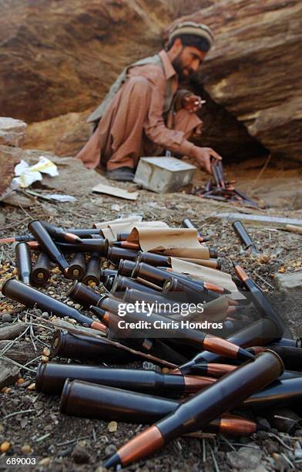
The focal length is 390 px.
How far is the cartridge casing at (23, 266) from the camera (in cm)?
52.1
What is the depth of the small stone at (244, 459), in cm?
27.5
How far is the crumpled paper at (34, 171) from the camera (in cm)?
102.2
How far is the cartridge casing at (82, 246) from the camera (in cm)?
56.5
